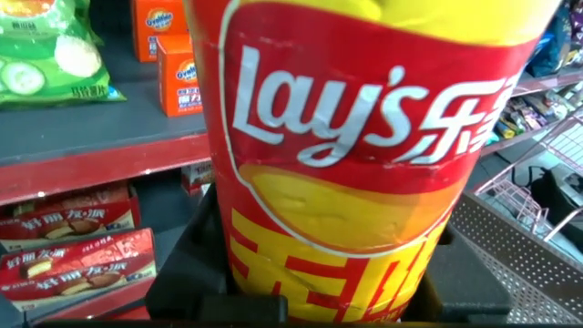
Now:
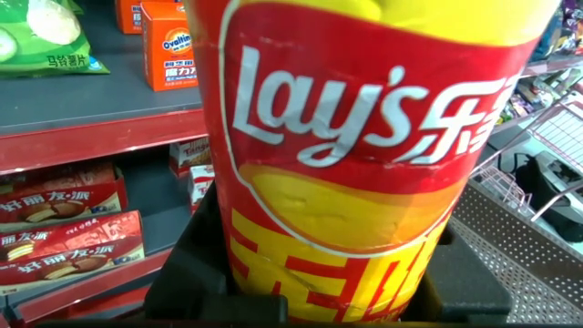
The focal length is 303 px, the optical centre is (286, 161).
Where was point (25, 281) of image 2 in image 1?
[43, 297]
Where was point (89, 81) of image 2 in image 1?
[108, 109]
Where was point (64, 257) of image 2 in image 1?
[79, 274]
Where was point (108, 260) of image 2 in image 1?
[121, 276]
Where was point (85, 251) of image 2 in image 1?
[99, 267]
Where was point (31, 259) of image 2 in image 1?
[49, 275]
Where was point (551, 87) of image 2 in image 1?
[565, 99]
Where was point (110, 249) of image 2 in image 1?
[123, 266]
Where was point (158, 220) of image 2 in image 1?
[169, 237]
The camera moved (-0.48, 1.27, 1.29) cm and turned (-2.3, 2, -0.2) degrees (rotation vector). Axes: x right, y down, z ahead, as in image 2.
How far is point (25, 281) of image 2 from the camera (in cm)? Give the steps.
Same point in image 1: (43, 297)
Lens distortion: small
With the camera's turn undone = (43, 297) rotated by (2.3, -2, 0.2) degrees = (29, 285)
Parallax in x = 29 - 25 = 4 px, too small to triangulate
Depth ≈ 53.3 cm
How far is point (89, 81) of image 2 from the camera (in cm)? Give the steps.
Same point in image 1: (108, 109)
Lens distortion: small
With the camera's turn undone = (108, 109) rotated by (2.3, -2, 0.2) degrees = (92, 94)
Parallax in y = 94 - 81 = 13 px
Pixels from centre = 94 - 161 = -67 px
Depth = (focal length * move down - pixels from centre * move ahead) / parallax = (303 * 1.27 - (-67) * 1.29) / 13 = (384.81 - (-86.43)) / 13 = 471.24 / 13 = 36.2 cm
